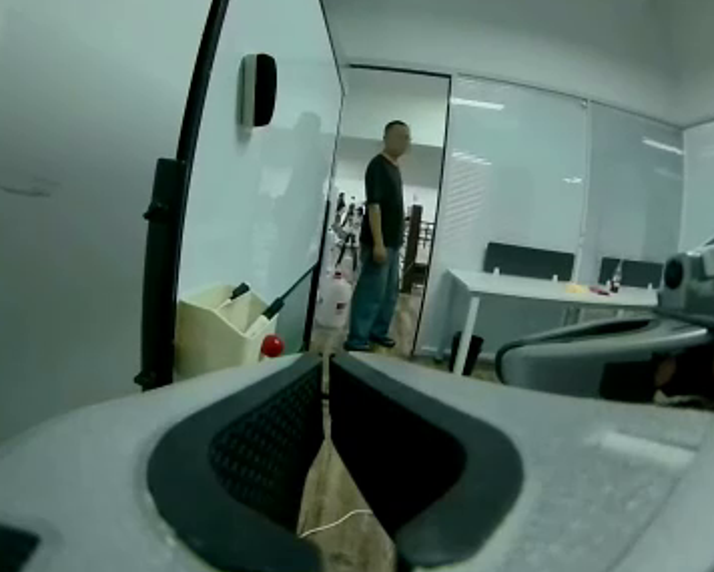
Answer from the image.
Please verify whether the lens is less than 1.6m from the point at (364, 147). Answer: No.
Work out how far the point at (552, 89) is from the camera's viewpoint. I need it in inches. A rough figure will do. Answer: 80in.
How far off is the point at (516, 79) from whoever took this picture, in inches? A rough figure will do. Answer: 80in.
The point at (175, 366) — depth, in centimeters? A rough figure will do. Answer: 37cm.
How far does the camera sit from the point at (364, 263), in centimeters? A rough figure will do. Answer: 221cm.
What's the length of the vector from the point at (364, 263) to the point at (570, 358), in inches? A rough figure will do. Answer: 82in.
